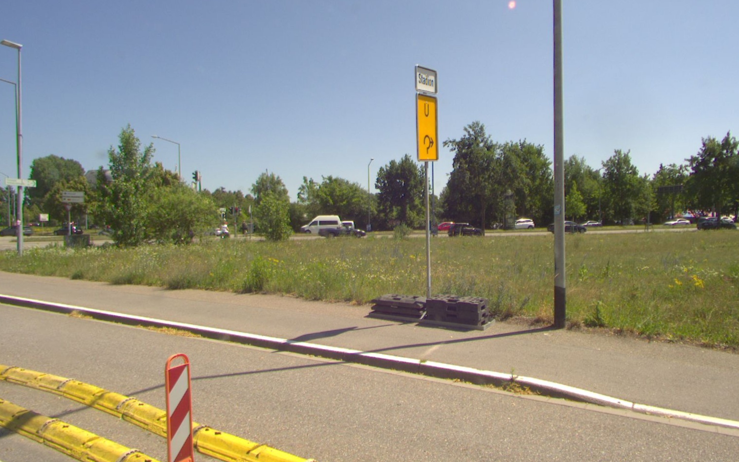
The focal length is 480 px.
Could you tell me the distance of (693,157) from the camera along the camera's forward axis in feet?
175

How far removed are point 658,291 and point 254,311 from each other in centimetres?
675

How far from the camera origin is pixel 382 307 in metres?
7.31

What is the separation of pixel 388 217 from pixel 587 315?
2715 inches

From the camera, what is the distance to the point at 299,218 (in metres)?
74.1

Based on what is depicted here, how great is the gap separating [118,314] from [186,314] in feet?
4.13

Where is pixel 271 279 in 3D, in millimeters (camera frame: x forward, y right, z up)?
(10162, -2032, -964)

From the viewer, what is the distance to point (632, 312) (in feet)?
22.4

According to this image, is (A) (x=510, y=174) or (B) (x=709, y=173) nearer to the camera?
(A) (x=510, y=174)

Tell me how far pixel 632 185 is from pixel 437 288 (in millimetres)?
79766

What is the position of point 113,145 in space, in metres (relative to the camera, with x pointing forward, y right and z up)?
(25.13, -12.92, 4.18)

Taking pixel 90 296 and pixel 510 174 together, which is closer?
pixel 90 296

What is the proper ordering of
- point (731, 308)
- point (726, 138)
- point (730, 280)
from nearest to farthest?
point (731, 308) → point (730, 280) → point (726, 138)

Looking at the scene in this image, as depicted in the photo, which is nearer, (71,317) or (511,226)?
(71,317)

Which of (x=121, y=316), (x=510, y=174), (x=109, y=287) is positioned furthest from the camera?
(x=510, y=174)

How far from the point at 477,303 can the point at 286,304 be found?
11.9ft

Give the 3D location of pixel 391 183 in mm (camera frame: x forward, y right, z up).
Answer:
(71825, 3398, 6903)

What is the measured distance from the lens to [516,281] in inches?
421

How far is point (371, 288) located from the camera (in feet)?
29.3

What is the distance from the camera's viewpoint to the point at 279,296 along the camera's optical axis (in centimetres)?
939

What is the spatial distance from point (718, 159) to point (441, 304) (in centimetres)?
5838

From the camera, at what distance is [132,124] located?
2541 cm

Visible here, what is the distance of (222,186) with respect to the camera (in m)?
60.7
